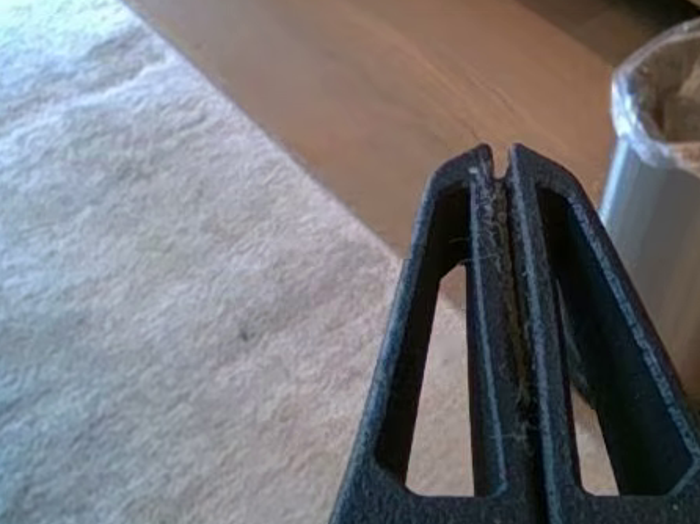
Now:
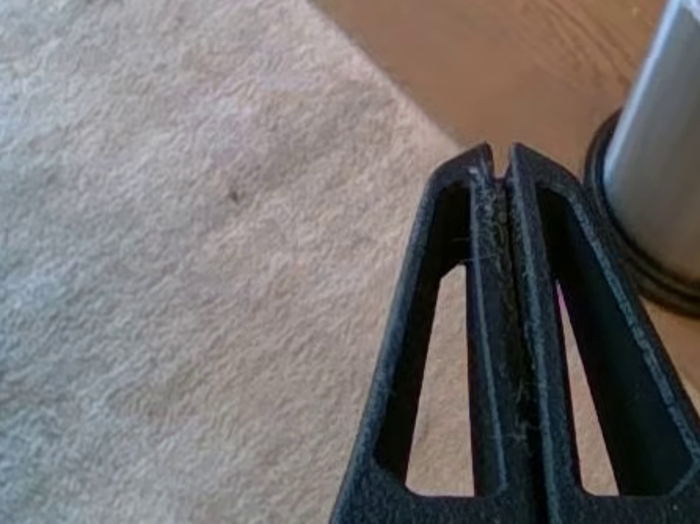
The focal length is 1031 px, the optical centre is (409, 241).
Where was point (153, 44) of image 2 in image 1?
[175, 212]
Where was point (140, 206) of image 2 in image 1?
[159, 344]
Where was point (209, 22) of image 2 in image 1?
[225, 195]
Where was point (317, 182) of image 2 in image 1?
[318, 325]
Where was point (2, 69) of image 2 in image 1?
[42, 232]
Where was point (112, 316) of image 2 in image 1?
[130, 437]
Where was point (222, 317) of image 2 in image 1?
[230, 438]
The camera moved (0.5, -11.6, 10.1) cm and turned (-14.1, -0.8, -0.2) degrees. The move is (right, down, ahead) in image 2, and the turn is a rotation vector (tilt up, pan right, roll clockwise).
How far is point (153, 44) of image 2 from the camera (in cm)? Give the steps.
Match in image 1: (175, 212)
Lens distortion: small
Without the rotation = (175, 212) rotated by (14.1, 0.8, 0.2) degrees = (182, -49)
Disparity in y = -49 − 44 = -93 px
Pixels from centre = -49 − 241 = -290 px
Depth = (focal length × move down − pixels from centre × move ahead) / disparity = (1031 × (-11.6) − (-290) × 10.1) / (-93) = (-11959.6 − (-2929)) / (-93) = -9030.6 / (-93) = 97.1 cm
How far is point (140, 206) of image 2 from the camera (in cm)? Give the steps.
Match in image 1: (159, 344)
Lens distortion: small
Without the rotation = (159, 344) rotated by (14.1, 0.8, 0.2) degrees = (173, 88)
Disparity in y = 88 − 206 = -118 px
Pixels from centre = 88 − 241 = -153 px
Depth = (focal length × move down − pixels from centre × move ahead) / disparity = (1031 × (-11.6) − (-153) × 10.1) / (-118) = (-11959.6 − (-1545.3)) / (-118) = -10414.3 / (-118) = 88.3 cm
